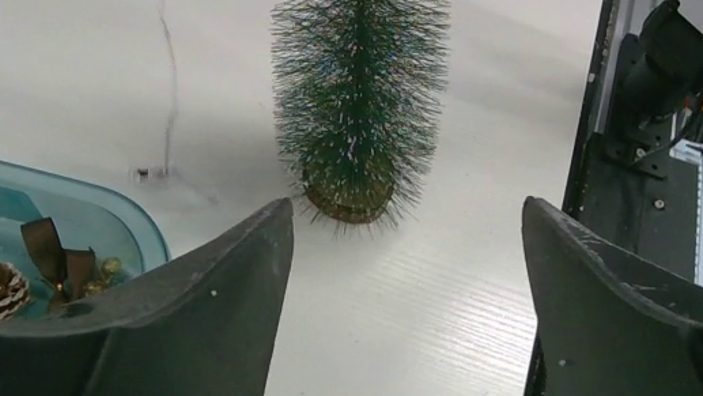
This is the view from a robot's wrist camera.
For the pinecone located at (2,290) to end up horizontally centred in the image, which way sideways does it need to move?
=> right
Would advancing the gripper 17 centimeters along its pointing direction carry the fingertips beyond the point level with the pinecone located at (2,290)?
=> yes
